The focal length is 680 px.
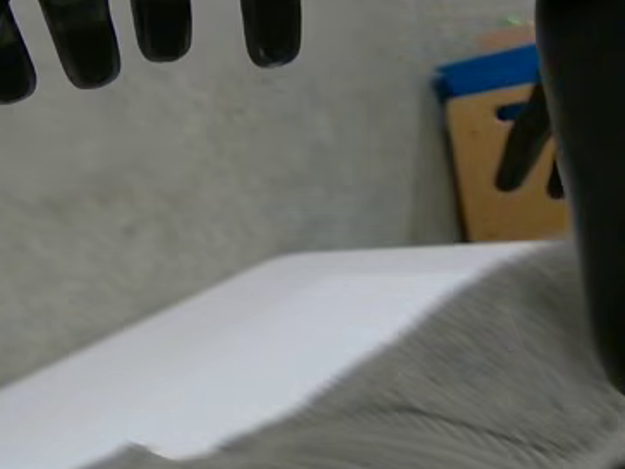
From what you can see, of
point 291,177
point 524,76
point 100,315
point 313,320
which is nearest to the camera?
point 313,320

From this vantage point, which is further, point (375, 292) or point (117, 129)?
point (117, 129)

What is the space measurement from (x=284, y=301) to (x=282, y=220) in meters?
0.282

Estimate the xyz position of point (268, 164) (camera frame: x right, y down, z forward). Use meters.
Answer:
(-0.063, -0.100, 0.973)

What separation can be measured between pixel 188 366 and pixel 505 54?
3.179 ft

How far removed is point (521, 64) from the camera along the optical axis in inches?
50.81

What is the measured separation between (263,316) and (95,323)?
0.198 meters

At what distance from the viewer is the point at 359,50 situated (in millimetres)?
1167

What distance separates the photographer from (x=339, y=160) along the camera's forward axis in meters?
1.103

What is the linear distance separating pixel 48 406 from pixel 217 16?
568mm

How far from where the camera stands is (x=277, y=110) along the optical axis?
99.3 centimetres

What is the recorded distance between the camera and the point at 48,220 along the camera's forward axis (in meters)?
0.700

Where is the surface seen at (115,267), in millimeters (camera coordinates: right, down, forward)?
(-224, 38, 761)

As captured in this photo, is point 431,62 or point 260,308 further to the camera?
point 431,62

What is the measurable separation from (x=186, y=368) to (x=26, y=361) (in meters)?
0.201

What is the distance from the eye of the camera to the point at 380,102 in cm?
120.7

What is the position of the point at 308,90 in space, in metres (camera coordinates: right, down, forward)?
(-0.007, -0.221, 1.053)

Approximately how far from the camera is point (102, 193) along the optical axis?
754 mm

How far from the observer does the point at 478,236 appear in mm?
1374

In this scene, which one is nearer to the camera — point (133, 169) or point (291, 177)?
point (133, 169)

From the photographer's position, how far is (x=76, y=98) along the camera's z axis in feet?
2.408

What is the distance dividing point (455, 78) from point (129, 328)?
34.72 inches

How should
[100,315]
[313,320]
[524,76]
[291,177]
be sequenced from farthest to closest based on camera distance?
[524,76]
[291,177]
[100,315]
[313,320]
